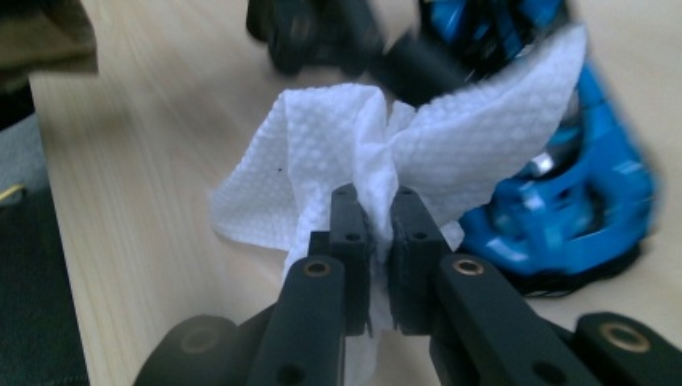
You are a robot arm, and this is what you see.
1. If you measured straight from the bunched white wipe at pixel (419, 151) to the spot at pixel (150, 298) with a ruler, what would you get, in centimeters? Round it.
Close to 13 cm.
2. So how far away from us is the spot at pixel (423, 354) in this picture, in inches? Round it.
5 in, roughly.
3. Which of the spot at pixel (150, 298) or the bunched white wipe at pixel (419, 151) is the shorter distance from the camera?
The bunched white wipe at pixel (419, 151) is closer.
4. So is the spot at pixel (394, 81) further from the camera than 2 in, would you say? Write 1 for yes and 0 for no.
1
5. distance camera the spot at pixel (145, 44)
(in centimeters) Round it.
About 27 cm.
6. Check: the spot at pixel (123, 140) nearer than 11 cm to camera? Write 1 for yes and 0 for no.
0
